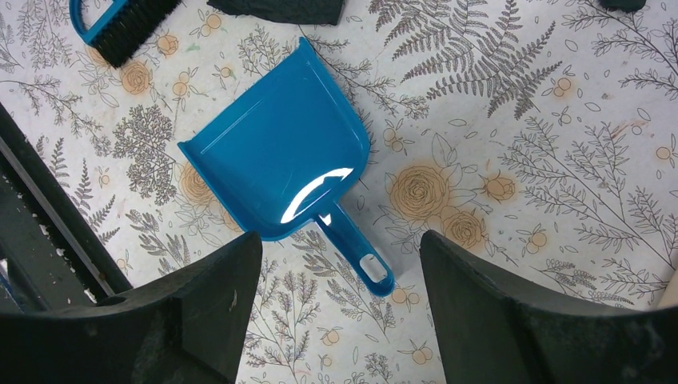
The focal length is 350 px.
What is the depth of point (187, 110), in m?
0.283
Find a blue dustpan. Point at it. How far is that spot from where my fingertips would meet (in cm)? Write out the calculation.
Where the fingertips would meet: at (340, 238), depth ≈ 14.9 cm
Blue dustpan: at (280, 159), depth ≈ 26.9 cm
Ahead = object depth - fingertip depth = 26.9 - 14.9 = 12.0 cm
Right of the fingertips ≈ -4.7 cm
Down from the fingertips ≈ -4.6 cm
Distance = sqrt(ahead^2 + right^2 + down^2) = sqrt(12.0^2 + (-4.7)^2 + (-4.6)^2) = 13.7 cm
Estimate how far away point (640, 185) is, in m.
0.232
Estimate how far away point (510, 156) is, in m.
0.245
